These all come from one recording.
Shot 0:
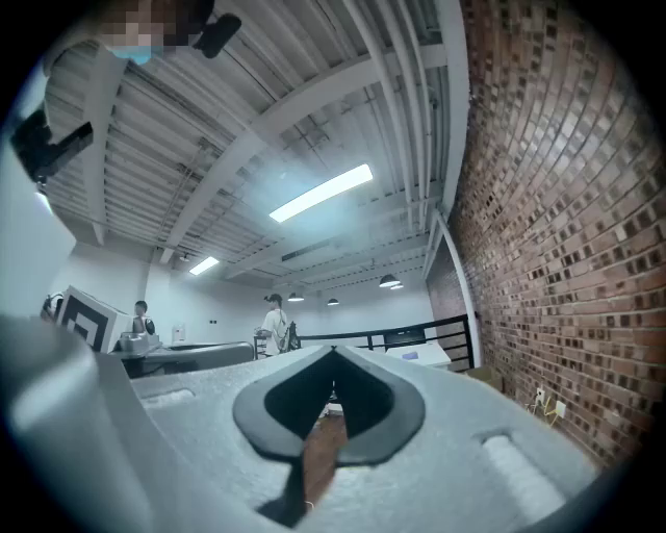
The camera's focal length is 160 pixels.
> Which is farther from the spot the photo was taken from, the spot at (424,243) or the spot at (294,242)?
the spot at (424,243)
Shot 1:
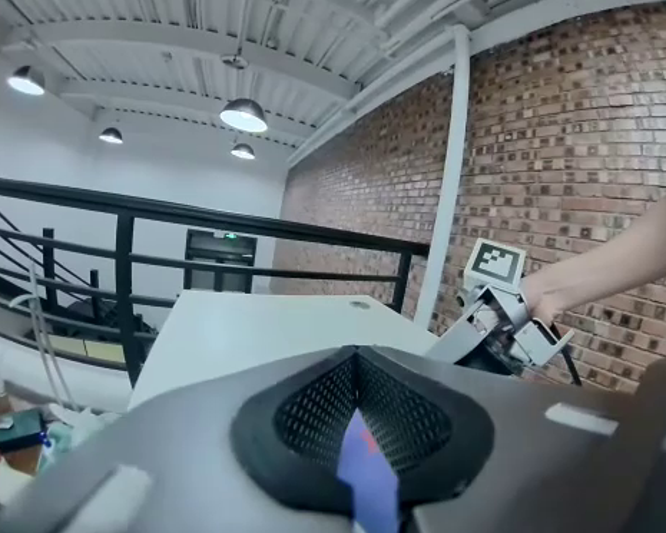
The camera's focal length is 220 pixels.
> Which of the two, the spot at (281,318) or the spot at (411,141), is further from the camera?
the spot at (411,141)
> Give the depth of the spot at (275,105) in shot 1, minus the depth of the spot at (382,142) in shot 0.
1.79 m
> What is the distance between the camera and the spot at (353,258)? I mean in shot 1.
approximately 2.17 m
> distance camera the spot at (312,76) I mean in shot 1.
approximately 2.09 m
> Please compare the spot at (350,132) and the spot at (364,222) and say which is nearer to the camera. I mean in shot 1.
the spot at (364,222)
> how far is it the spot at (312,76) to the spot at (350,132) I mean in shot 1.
approximately 0.86 m
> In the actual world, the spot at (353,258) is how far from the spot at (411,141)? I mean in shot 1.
approximately 1.22 m
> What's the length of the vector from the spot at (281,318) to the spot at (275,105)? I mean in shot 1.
approximately 4.28 m
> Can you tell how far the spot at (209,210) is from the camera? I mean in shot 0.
approximately 2.10 m
